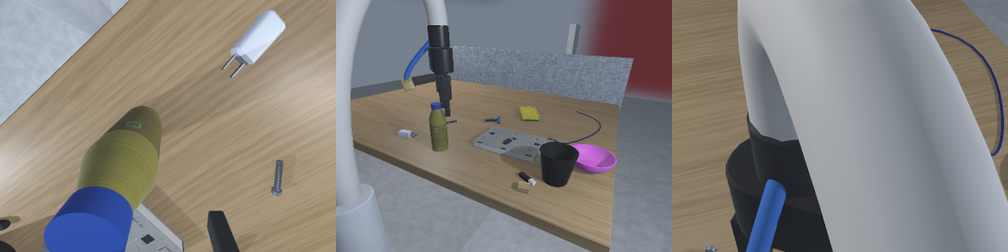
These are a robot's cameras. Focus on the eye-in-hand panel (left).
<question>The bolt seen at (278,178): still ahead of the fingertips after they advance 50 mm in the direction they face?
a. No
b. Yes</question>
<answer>b. Yes</answer>
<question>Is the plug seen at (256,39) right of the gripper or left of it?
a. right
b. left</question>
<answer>a. right</answer>
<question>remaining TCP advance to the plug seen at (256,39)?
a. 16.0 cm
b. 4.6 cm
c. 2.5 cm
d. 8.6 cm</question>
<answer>d. 8.6 cm</answer>
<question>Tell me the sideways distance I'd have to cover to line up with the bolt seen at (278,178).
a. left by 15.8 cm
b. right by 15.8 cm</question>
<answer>b. right by 15.8 cm</answer>
